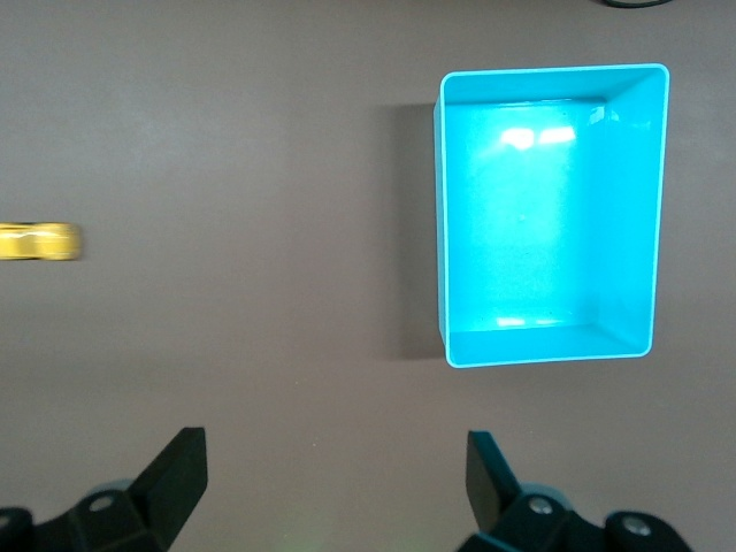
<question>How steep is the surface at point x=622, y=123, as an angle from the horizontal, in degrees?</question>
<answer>85</answer>
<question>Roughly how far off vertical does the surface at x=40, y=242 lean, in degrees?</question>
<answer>82</answer>
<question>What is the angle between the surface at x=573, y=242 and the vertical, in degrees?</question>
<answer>90</answer>
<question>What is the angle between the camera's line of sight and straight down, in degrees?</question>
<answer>10</answer>
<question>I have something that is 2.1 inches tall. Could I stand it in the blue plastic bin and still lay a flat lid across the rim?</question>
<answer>Yes.</answer>
